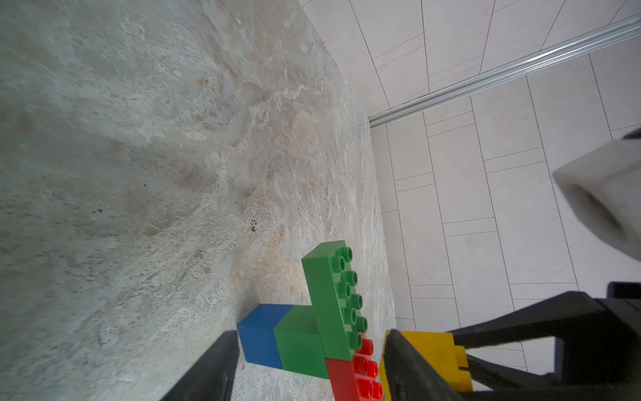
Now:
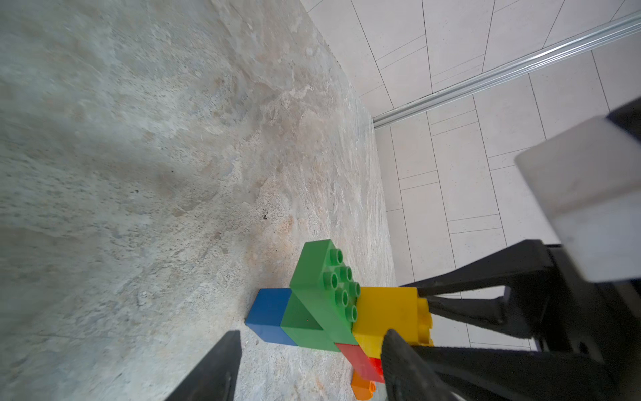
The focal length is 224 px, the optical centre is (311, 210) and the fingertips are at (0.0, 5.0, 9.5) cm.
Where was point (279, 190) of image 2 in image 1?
[270, 199]
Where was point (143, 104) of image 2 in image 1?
[109, 108]
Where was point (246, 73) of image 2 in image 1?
[234, 72]
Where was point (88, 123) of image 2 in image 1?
[37, 133]
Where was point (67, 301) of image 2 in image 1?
[6, 349]
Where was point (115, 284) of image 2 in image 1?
[70, 322]
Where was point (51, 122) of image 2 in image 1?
out of view
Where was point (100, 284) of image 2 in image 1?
[51, 324]
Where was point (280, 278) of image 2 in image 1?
[270, 294]
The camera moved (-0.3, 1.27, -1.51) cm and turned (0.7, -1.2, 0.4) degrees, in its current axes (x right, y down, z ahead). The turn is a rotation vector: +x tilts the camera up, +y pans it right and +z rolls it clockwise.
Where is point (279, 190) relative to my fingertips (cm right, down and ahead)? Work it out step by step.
Match in image 1: (270, 199)
Lens distortion: small, but non-square pixels can throw off triangulation
Depth by eye ≈ 25.1 cm
Right of the camera ≈ -3.5 cm
Down from the camera ≈ -2.0 cm
From the fingertips = (right, down, depth) − fingertips = (-3.5, -2.0, 25.1) − (0.0, 5.0, 9.5) = (-3.5, -7.0, 15.6) cm
Between the fingers? no
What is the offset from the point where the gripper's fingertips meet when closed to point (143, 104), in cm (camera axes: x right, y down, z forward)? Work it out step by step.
Match in image 1: (109, 108)
Lens distortion: small
With the camera's turn undone = (109, 108) rotated by (-0.7, 1.2, -0.4) degrees = (118, 114)
Disparity in x = 118 − 143 = -25 px
Pixels from centre = 118 − 311 = -193 px
Depth = (focal length × move right − pixels from centre × move ahead) / disparity = (224 × (-0.3) − (-193) × (-1.51)) / (-25) = (-67.2 − 291.43) / (-25) = -358.63 / (-25) = 14.3 cm
Right of the camera ≈ -10.7 cm
Down from the camera ≈ -6.4 cm
From the fingertips = (right, down, depth) − fingertips = (-10.7, -6.4, 14.3) − (0.0, 5.0, 9.5) = (-10.7, -11.4, 4.8) cm
Between the fingers? no
